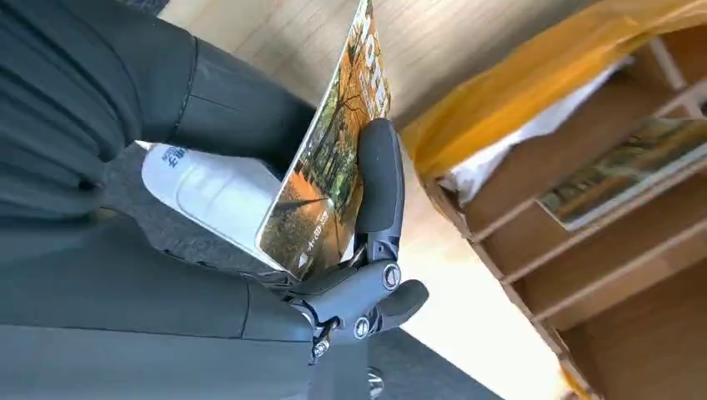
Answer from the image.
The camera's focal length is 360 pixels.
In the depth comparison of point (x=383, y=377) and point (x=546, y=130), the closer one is point (x=546, y=130).
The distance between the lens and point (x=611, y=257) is 164 mm.
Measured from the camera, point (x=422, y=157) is 177 mm away.
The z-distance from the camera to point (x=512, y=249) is 173 mm.
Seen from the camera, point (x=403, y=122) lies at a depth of 217 mm.
